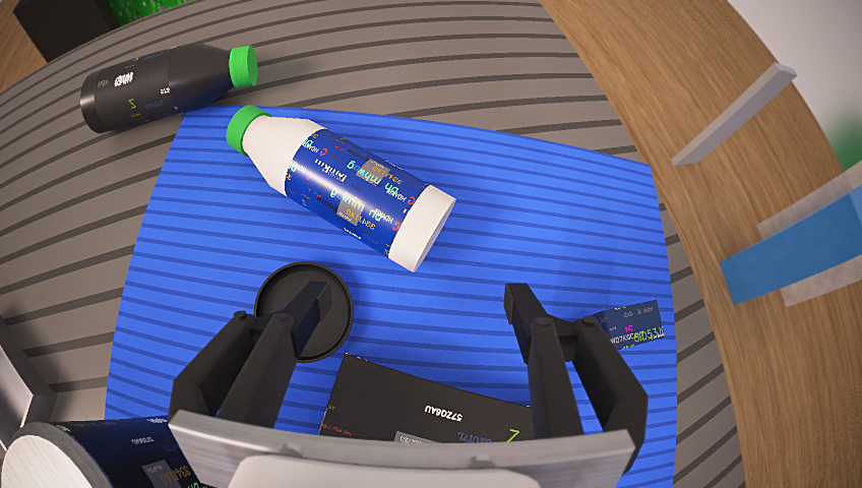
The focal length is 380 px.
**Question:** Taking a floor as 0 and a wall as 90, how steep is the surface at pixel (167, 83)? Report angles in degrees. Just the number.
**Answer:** 51

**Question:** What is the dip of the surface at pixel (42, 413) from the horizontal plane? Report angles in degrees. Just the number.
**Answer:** 90

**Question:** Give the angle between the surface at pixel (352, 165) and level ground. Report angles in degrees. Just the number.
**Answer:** 4

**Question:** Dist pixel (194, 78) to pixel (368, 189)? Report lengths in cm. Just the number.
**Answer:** 15.3

